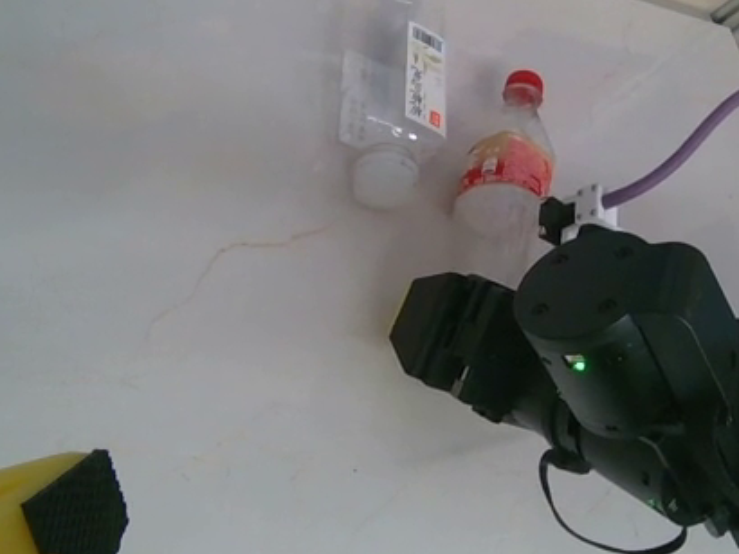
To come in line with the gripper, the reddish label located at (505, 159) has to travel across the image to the left.
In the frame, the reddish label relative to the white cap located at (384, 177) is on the right.
